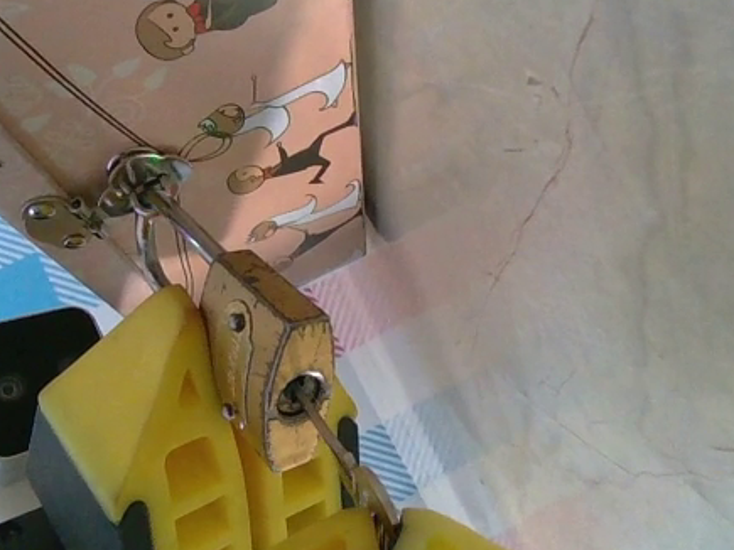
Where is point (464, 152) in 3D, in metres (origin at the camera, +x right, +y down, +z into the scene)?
(0.020, -0.025, 0.135)

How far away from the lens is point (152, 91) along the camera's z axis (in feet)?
0.45

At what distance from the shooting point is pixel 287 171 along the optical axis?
0.604 feet

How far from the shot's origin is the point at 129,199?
151 millimetres

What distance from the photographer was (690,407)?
0.327 feet

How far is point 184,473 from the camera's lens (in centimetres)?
11.8

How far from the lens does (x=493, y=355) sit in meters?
0.19

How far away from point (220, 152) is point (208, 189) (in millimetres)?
14

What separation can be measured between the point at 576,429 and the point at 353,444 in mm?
52

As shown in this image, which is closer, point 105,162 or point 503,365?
point 105,162

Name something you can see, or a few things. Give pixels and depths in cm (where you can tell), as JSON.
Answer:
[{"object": "key", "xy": [343, 456]}, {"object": "padlock", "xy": [270, 372], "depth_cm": 10.2}]

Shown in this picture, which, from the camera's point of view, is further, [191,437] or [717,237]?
[191,437]

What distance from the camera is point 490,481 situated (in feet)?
0.92

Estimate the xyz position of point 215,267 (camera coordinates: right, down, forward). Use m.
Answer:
(-0.027, -0.001, 0.118)

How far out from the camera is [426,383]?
12.35 inches

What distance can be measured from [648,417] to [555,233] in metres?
0.04

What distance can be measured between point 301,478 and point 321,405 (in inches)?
1.25

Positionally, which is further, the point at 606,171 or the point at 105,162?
the point at 105,162
